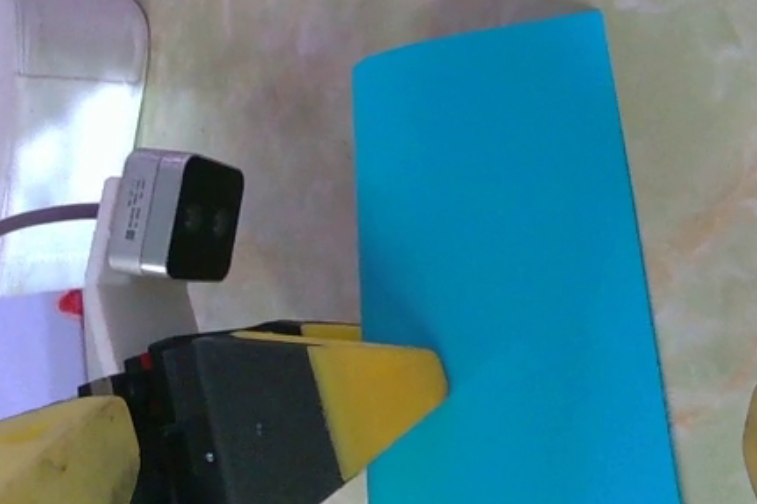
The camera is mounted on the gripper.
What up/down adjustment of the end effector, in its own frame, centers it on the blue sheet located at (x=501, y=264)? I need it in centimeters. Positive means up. -4
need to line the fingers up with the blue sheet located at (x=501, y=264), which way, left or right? right
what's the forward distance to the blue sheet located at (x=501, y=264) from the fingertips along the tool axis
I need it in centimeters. 10
